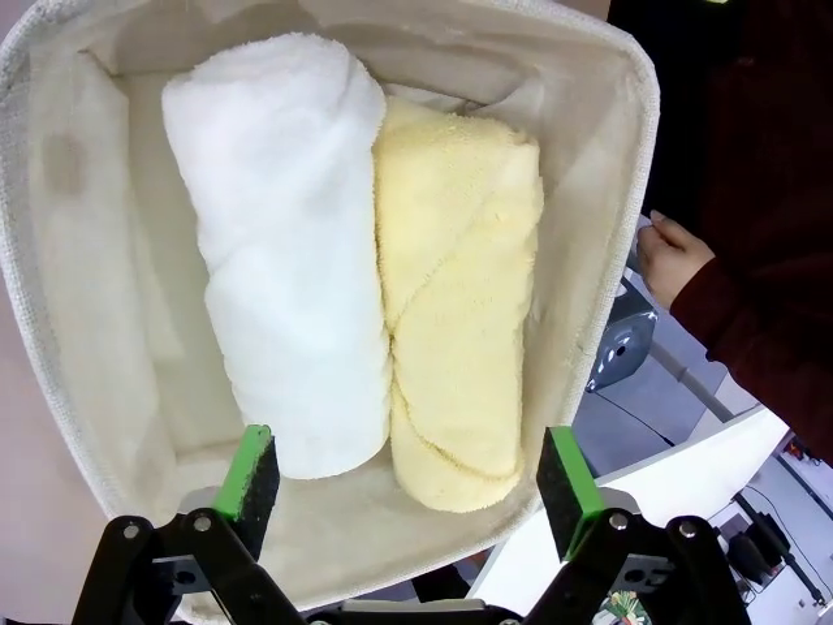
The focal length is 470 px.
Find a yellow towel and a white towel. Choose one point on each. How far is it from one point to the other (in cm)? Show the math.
Yellow towel: pixel (458, 181), depth: about 18.0 cm
White towel: pixel (273, 124), depth: about 13.2 cm
Gap across the image: about 6.0 cm
Depth gap = 18.0 - 13.2 = 4.8 cm
Distance = sqrt(gap across the image^2 + depth gap^2) = sqrt(6.0^2 + 4.8^2) = 7.7 cm
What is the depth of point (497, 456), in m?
0.253
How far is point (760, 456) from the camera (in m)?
1.060
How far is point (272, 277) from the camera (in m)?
0.163
